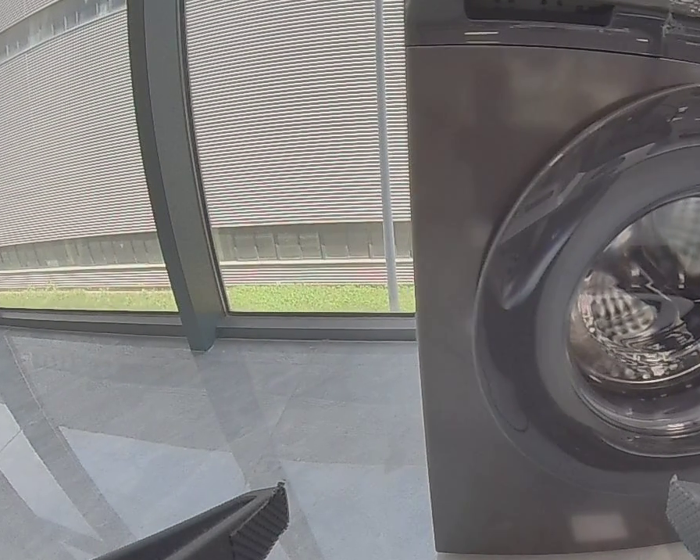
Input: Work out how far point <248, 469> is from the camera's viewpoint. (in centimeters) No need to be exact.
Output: 84
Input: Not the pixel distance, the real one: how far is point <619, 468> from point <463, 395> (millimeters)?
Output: 243
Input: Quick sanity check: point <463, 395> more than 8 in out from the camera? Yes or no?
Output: Yes.
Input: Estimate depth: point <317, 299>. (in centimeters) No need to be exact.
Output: 135
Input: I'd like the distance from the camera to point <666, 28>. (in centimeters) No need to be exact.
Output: 23
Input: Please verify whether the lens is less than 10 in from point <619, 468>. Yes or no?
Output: No.
